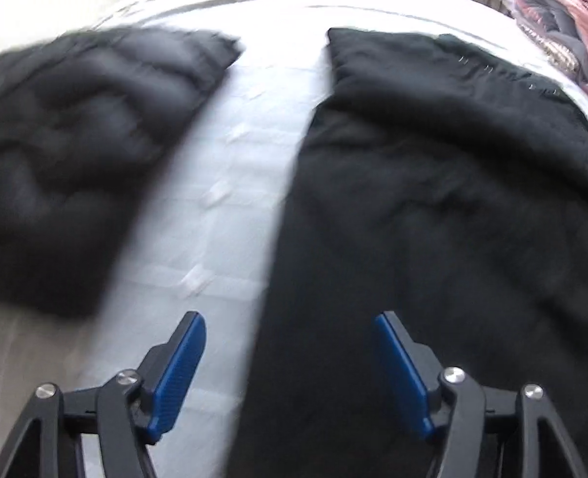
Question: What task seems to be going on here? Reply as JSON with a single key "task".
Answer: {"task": "handling or folding dark cloth items laid on a pale surface"}

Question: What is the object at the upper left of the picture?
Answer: It is a black, puffy piece of fabric that looks padded.

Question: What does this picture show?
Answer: Two dark pieces of fabric, one smooth and one puffy, lie on a pale surface with a grid-like pattern, with two blue-padded gripper fingers in front.

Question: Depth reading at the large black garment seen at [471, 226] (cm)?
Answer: Approximately 16 cm.

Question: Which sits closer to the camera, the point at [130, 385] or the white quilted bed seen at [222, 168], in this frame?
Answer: The point at [130, 385].

